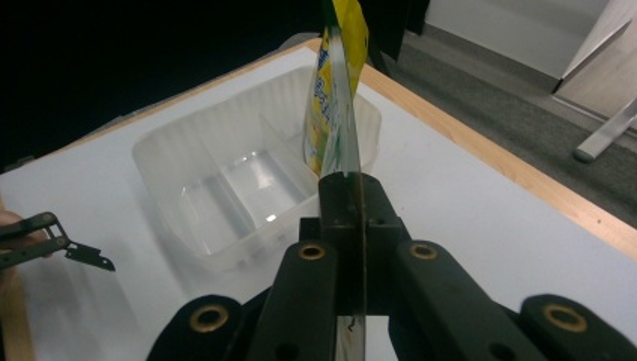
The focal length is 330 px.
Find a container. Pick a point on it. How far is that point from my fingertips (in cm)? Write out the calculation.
Where the fingertips would meet: at (343, 199), depth ≈ 11.2 cm
Container: at (188, 148), depth ≈ 37.0 cm
Ahead = object depth − fingertip depth = 37.0 − 11.2 = 25.8 cm
Right of the fingertips ≈ -15.6 cm
Down from the fingertips ≈ -4.3 cm
Straight-line distance = √(ahead² + right² + down²) = √(25.8² + (-15.6)² + (-4.3)²) = 30.5 cm
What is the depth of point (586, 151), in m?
1.232
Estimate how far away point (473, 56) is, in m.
1.693
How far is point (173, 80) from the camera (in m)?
1.347
